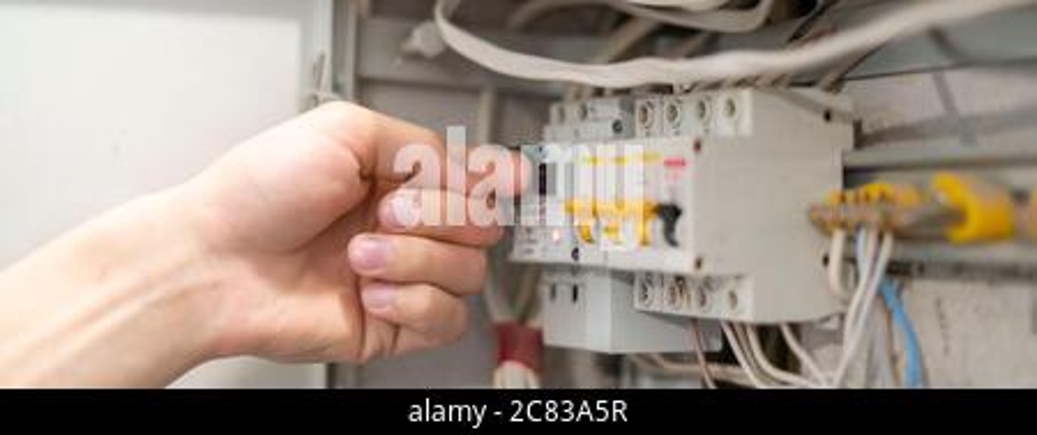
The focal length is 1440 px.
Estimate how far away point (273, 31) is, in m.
0.593
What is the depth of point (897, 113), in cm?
52.1
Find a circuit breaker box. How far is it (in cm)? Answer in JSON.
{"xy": [690, 201], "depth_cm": 48.1}
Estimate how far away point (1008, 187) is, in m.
0.452
